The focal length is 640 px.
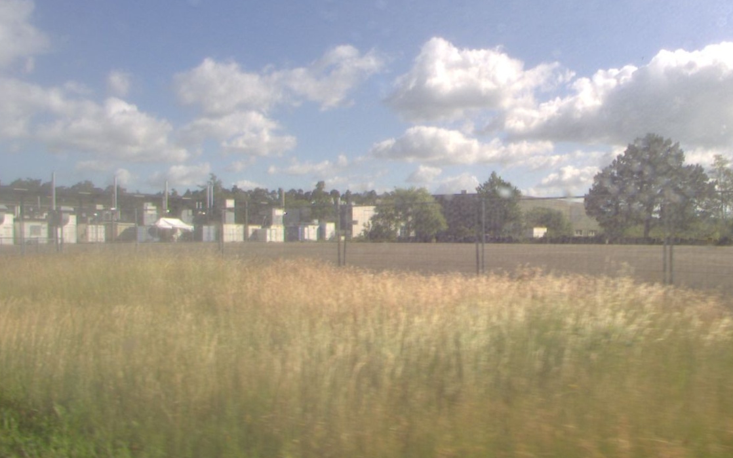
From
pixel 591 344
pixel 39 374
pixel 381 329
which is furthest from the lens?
pixel 381 329

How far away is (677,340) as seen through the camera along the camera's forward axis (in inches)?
242

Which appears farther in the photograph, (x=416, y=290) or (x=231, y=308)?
(x=231, y=308)

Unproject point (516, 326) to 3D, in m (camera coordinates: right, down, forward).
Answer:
(1.45, 0.91, 6.07)

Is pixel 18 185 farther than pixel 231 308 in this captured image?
Yes

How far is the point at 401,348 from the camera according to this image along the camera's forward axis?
207 inches

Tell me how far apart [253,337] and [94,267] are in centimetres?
705

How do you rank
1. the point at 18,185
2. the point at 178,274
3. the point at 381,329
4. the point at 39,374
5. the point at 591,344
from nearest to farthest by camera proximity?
the point at 591,344, the point at 39,374, the point at 381,329, the point at 178,274, the point at 18,185

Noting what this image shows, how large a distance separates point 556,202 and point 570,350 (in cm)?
627

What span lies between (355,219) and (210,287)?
5271 millimetres

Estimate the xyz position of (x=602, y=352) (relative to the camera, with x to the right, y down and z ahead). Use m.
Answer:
(1.80, 0.91, 4.70)

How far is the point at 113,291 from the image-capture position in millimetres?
10464

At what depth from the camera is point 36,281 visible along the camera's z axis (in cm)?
1272

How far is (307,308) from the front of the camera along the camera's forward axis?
323 inches

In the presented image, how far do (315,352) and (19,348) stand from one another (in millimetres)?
2805

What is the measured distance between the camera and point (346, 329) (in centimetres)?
693

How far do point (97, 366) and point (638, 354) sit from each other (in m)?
4.55

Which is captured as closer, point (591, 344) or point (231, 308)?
point (591, 344)

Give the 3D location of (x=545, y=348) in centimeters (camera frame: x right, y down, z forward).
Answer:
(147, 94, 511)

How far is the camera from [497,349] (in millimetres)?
5257

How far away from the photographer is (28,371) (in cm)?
602

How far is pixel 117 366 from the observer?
5.78 meters

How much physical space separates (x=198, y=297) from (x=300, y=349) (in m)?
4.78
